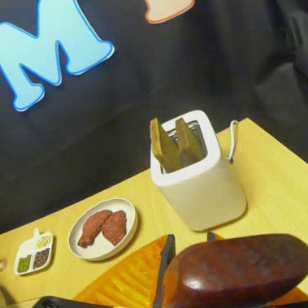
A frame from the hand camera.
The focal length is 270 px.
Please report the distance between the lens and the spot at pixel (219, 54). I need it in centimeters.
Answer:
85.1
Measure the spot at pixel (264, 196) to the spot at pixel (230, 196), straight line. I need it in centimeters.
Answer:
9.8
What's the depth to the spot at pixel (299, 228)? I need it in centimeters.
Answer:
37.6
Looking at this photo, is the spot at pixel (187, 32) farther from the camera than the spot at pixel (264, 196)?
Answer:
Yep
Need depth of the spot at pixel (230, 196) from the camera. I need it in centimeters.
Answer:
43.6
